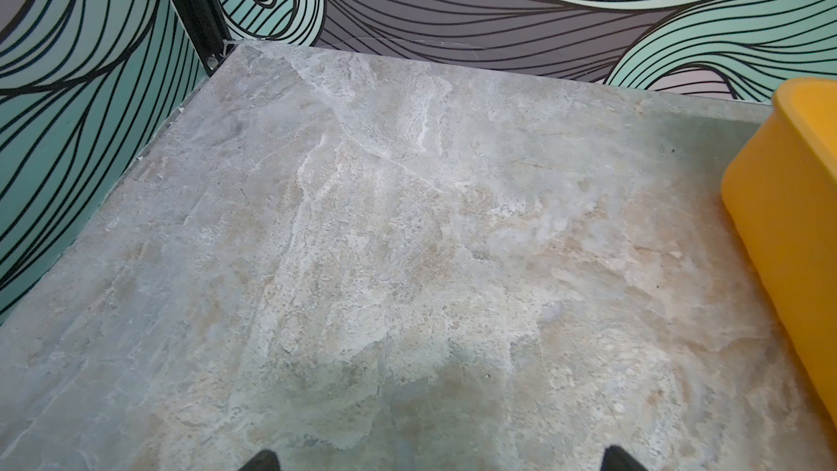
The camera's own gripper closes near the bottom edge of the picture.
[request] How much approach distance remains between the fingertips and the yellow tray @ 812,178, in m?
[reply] Approximately 0.115 m.
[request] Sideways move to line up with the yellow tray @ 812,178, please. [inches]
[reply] 8.0 in right.
